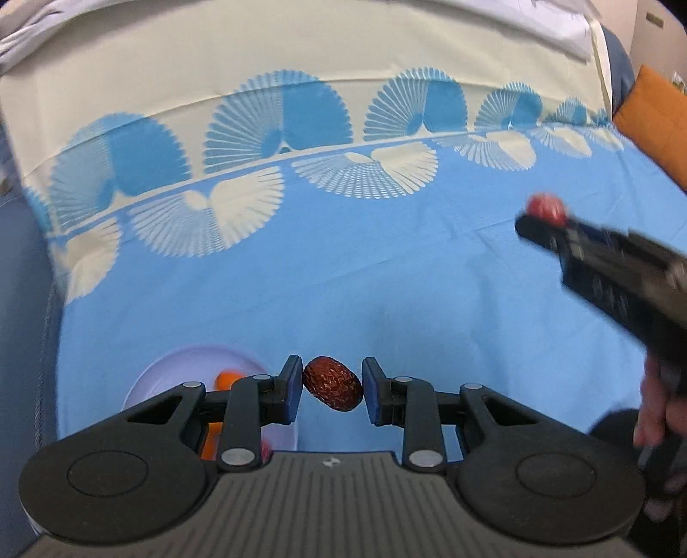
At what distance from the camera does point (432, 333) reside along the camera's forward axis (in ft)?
1.160

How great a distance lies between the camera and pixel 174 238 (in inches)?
17.91

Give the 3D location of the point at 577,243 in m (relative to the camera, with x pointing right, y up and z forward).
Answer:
(0.114, 0.020, 0.117)

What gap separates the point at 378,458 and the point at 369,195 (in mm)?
477

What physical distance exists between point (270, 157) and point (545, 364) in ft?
1.744

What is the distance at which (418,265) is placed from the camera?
41.2cm

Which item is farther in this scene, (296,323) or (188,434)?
(296,323)

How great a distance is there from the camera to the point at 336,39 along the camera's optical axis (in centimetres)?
43.1

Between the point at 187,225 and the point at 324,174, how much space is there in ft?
0.812

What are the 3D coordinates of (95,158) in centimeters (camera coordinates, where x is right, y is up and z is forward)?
(-38.6, 20.7, 37.8)

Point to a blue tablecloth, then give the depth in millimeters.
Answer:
(343, 274), 409 millimeters

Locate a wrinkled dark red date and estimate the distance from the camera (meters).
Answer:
(332, 383), 0.136 meters

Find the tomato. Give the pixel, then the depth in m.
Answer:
(546, 207), 0.169 m

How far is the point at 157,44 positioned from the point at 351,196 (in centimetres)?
41.4

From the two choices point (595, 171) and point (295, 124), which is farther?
point (595, 171)

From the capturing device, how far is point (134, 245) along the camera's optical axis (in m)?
0.448

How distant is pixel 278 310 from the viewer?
38.1cm

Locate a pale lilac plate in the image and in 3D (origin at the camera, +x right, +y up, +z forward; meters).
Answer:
[171,369], at (-0.182, -0.093, 0.315)

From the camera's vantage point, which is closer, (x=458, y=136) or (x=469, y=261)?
(x=469, y=261)

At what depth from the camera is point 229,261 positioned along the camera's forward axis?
42.9 centimetres

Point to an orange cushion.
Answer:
(653, 112)

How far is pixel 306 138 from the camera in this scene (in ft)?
1.749
